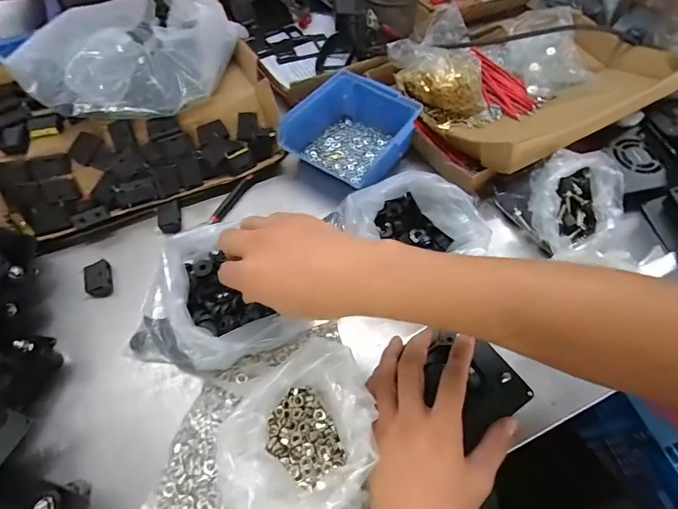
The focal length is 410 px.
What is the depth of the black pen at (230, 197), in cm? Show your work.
Edges: (253, 175), (211, 223)
True size across the view ≈ 7.5 cm
Size in the image = sqrt((253 - 211)^2 + (223 - 175)^2) = 64 px
Distance = focal length * true size / size in the image = 410 * 7.5 / 64 = 48.0 cm
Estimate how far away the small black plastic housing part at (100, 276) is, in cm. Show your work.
Edges: (101, 259), (101, 298)
True size across the view ≈ 4.1 cm
Size in the image = 298 - 259 = 39 px
Distance = focal length * true size / size in the image = 410 * 4.1 / 39 = 43.1 cm
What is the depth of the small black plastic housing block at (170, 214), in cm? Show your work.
Edges: (172, 199), (172, 234)
True size across the view ≈ 3.9 cm
Size in the image = 234 - 199 = 35 px
Distance = focal length * true size / size in the image = 410 * 3.9 / 35 = 45.7 cm
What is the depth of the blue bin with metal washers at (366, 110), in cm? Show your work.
Edges: (298, 103), (401, 158)
True size across the view ≈ 14.3 cm
Size in the image = sqrt((401 - 298)^2 + (158 - 103)^2) = 117 px
Distance = focal length * true size / size in the image = 410 * 14.3 / 117 = 50.1 cm
